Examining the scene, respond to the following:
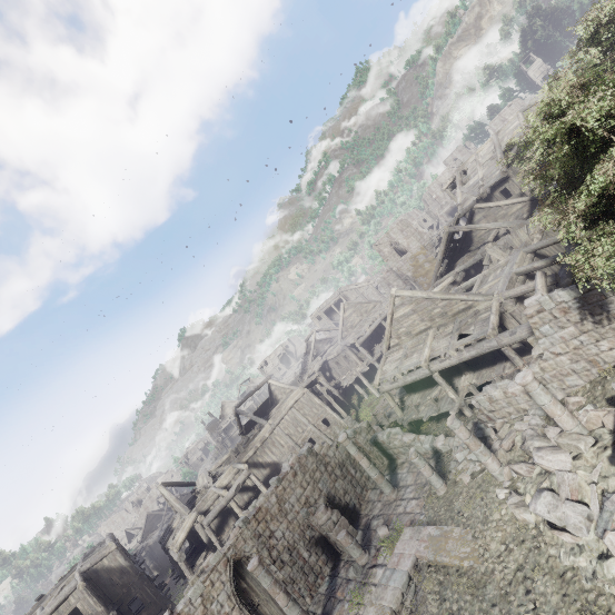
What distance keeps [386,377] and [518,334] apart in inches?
346

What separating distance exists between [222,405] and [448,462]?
66704 millimetres

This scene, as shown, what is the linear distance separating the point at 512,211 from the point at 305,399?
24.1 metres

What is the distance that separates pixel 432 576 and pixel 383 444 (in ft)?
27.6

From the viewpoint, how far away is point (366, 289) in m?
64.9

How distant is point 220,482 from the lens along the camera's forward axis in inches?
1145

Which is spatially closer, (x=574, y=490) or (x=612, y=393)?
(x=574, y=490)

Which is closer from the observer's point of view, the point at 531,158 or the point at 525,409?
the point at 525,409

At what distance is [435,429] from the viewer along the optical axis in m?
22.0

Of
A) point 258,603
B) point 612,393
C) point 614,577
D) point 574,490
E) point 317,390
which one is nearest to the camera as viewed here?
point 614,577

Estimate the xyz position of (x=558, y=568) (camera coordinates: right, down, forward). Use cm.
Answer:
(652, 677, 991)

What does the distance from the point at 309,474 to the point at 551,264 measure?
16.4 metres

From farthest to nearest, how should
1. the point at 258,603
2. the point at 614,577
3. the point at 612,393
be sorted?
the point at 258,603 → the point at 612,393 → the point at 614,577

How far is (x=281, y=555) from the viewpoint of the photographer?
1761cm

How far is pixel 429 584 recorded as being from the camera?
13.1m

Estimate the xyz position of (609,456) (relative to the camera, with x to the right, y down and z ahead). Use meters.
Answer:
(8.03, 3.93, 10.04)

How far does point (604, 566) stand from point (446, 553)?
5.59m

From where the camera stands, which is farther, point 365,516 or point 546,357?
point 365,516

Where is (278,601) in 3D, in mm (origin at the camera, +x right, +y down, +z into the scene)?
(-1163, 11492, 14548)

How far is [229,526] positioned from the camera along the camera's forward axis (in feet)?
91.6

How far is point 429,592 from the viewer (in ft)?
42.9

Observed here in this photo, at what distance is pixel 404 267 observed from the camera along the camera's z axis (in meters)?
53.5

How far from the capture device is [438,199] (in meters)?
69.7
